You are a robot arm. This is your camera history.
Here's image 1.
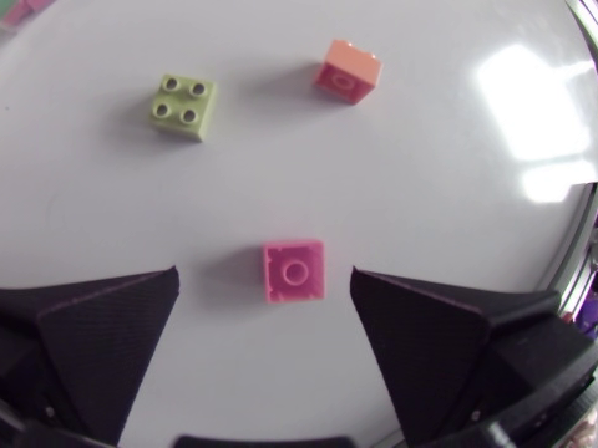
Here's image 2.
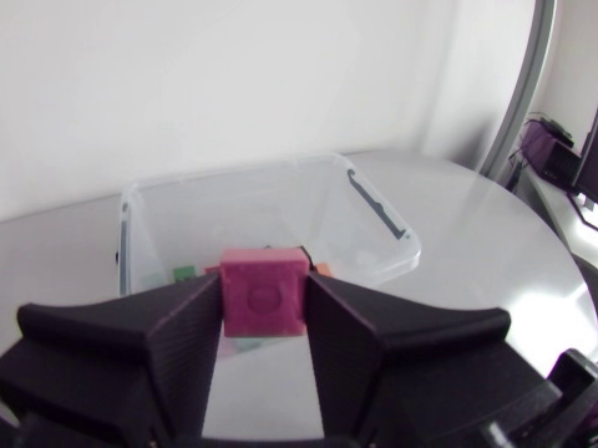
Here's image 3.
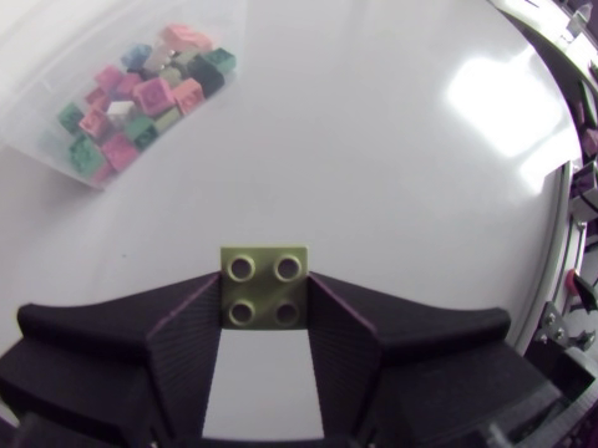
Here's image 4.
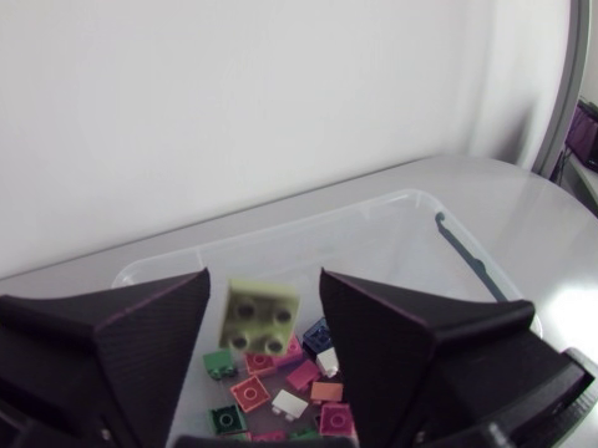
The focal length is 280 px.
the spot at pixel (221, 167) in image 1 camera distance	157 millimetres
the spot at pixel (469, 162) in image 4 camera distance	643 millimetres
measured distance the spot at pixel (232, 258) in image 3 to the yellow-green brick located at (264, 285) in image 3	16 millimetres
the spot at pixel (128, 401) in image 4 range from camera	49 millimetres
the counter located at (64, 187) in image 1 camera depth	137 millimetres
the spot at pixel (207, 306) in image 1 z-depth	161 millimetres
